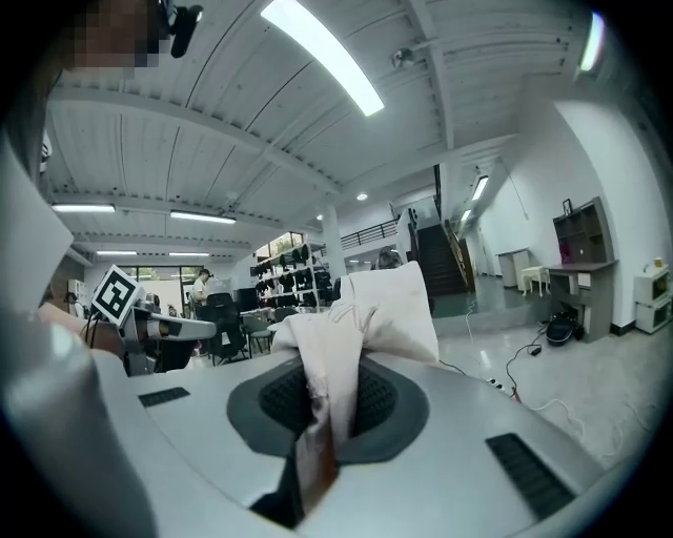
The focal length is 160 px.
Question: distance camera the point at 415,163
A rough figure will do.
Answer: 210 cm

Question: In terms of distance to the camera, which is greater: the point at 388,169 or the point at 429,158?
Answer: the point at 388,169

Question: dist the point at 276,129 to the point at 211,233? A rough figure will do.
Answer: 357 cm

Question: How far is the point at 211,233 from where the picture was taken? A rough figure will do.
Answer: 366 cm

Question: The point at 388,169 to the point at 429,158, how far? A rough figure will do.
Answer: 69 cm

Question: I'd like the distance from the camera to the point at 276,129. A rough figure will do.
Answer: 146 cm

